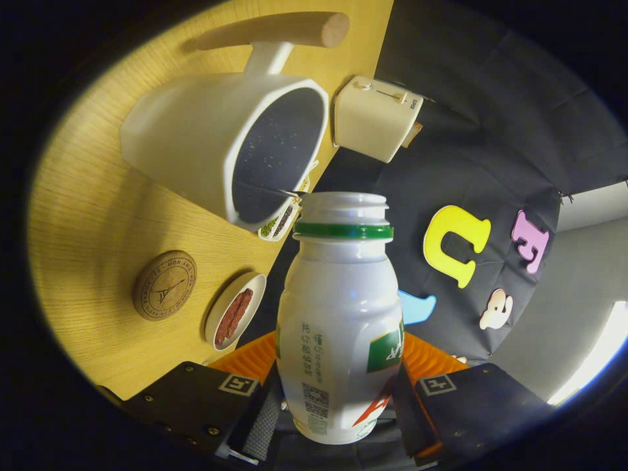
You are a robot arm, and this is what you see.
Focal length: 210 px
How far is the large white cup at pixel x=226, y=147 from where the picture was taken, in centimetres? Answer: It's roughly 5.4 cm from the lens.
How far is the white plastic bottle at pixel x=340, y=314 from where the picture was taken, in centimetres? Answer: It's roughly 7.1 cm from the lens.
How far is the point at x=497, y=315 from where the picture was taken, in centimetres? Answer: It's roughly 68.4 cm from the lens.
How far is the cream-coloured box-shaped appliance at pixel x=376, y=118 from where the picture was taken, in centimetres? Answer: It's roughly 35.9 cm from the lens.
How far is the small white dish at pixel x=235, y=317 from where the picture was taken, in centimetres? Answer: It's roughly 32.3 cm from the lens.
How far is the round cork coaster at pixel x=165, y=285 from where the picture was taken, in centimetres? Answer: It's roughly 17.4 cm from the lens.
